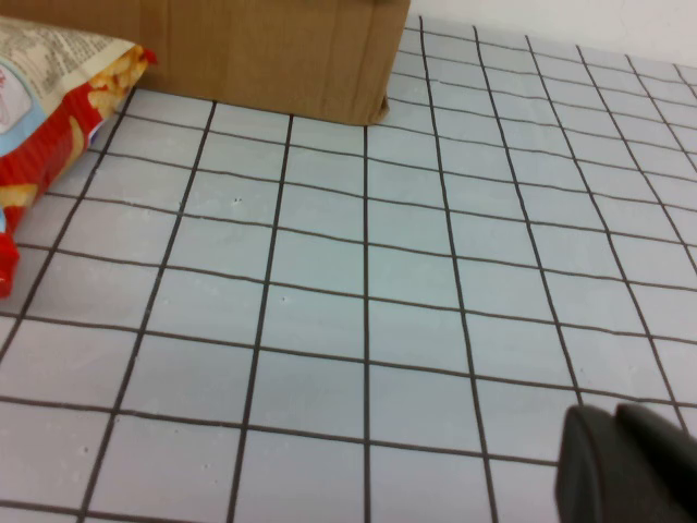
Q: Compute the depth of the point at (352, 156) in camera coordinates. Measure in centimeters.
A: about 41 centimeters
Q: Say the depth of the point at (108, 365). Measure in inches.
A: about 11 inches
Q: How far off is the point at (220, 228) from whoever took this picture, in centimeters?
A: about 34 centimeters
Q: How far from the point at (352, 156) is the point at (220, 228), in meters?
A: about 0.11 meters
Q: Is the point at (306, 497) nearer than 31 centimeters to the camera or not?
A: yes
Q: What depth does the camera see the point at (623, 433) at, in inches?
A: about 4 inches
